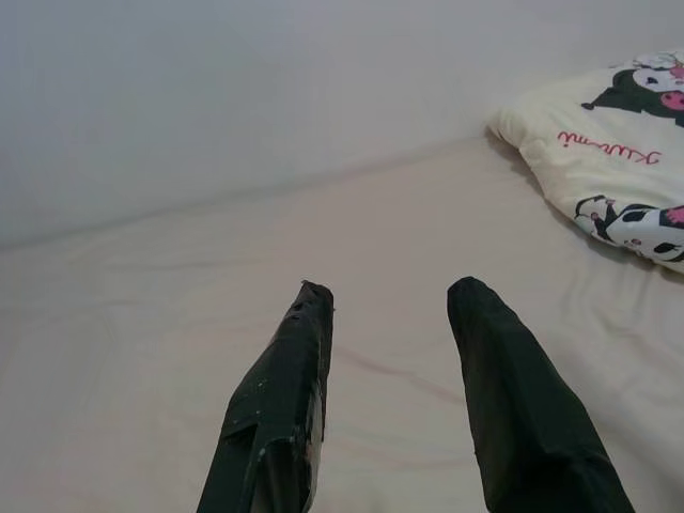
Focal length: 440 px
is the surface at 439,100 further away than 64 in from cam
No.

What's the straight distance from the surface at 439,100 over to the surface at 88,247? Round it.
29 in.

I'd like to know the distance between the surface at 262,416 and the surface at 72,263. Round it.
35 in.

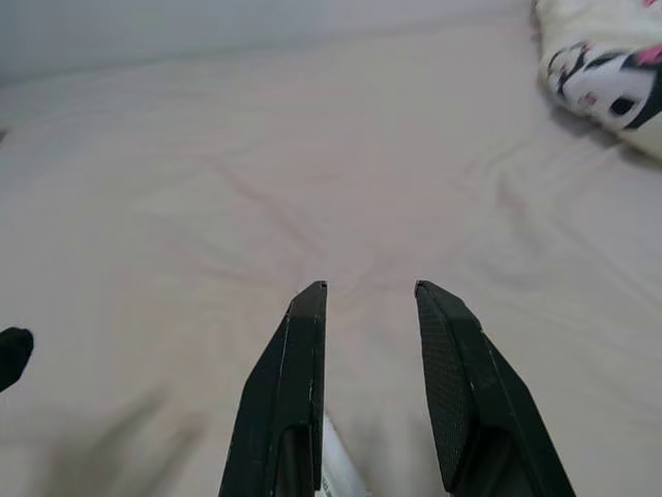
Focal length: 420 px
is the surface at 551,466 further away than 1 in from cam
Yes.

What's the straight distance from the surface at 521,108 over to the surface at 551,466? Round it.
19 in.

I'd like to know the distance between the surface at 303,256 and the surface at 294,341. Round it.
12 in.

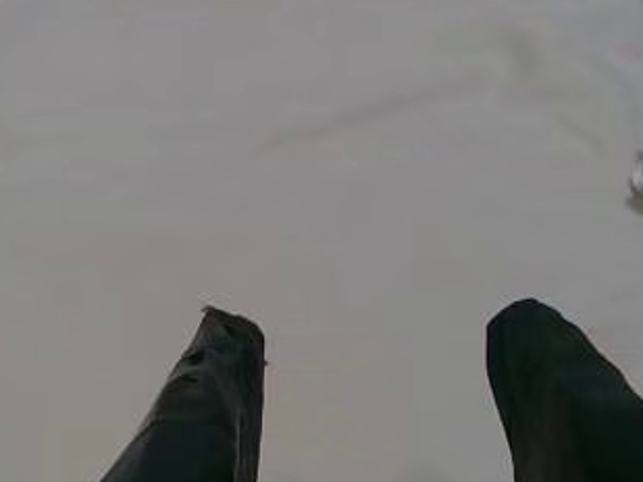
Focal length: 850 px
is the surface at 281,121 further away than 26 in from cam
No.

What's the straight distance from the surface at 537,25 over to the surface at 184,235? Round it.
6 in.

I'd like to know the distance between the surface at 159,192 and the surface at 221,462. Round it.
11 in.

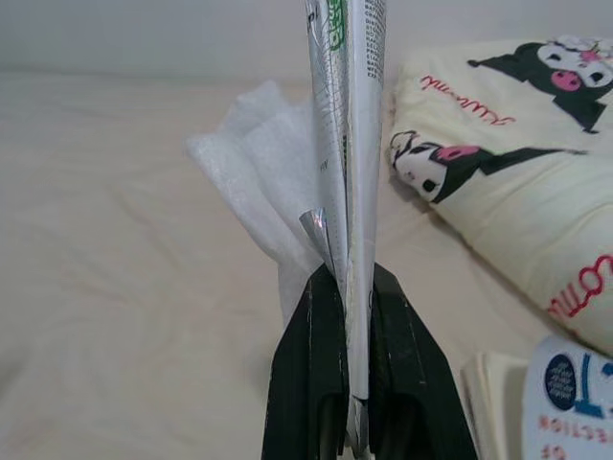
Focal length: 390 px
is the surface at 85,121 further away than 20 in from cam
Yes.

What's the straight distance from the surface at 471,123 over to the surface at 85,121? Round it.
27 in.

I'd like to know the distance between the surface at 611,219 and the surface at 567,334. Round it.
4 in.

